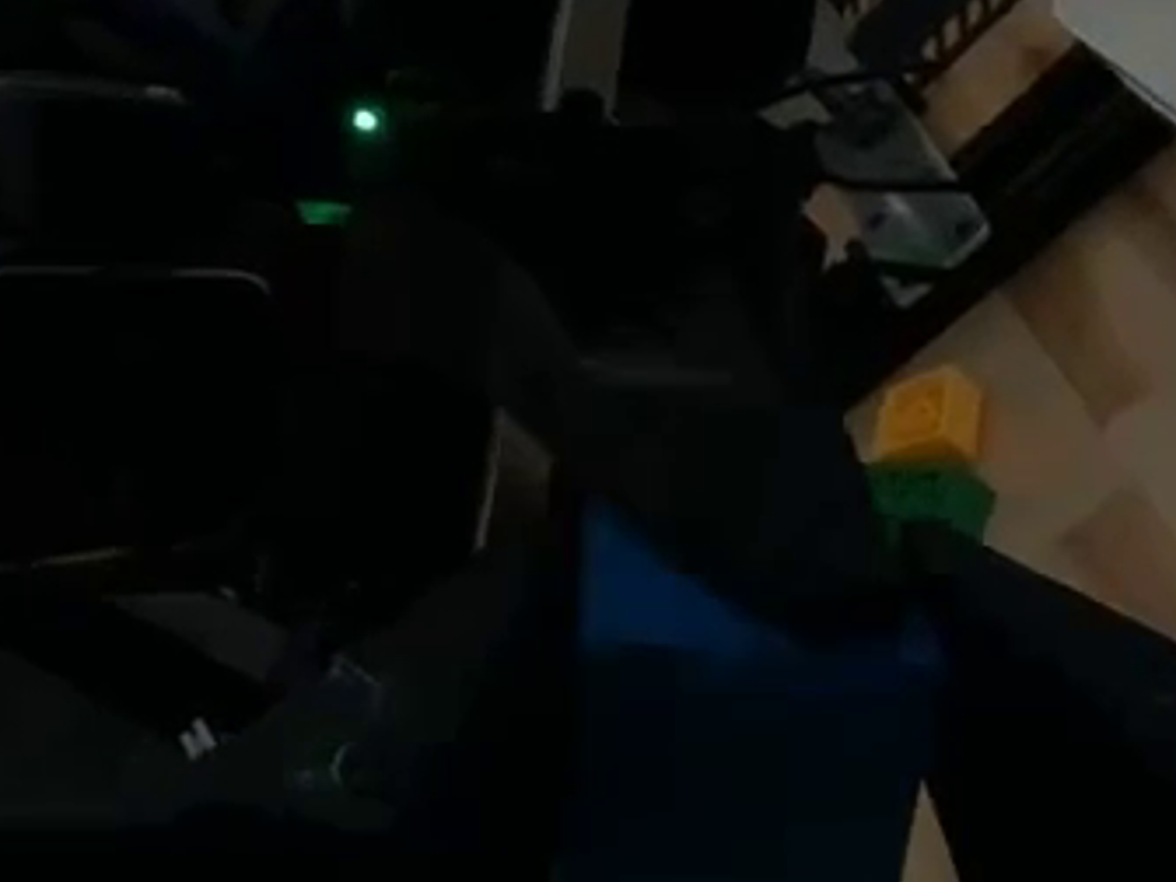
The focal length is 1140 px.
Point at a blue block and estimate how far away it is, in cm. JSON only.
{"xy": [754, 733], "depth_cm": 8.7}
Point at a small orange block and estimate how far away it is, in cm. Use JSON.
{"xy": [936, 404], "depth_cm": 42.5}
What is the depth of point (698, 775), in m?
0.089
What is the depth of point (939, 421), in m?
0.416
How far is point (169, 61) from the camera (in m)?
0.208
